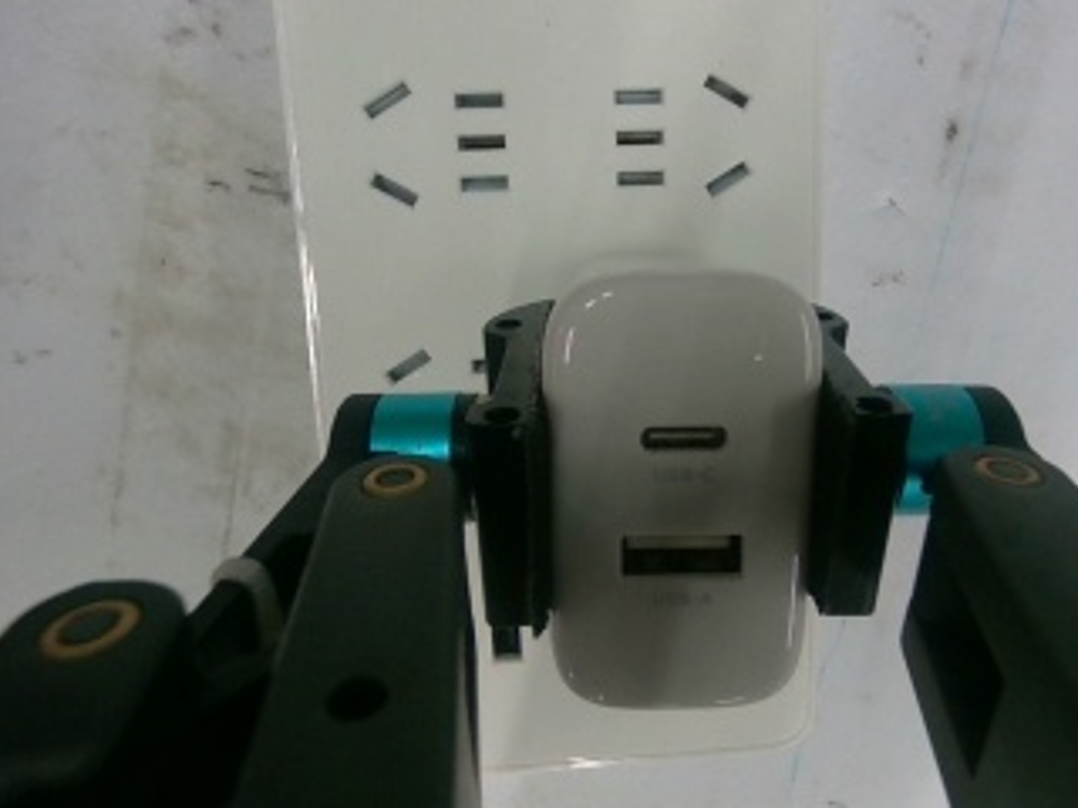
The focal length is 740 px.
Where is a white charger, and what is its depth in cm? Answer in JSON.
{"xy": [682, 361], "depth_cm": 9.1}
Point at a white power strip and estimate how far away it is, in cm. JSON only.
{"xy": [537, 139], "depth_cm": 11.6}
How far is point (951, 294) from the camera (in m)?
0.155
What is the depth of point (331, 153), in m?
0.115
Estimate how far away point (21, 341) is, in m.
0.144
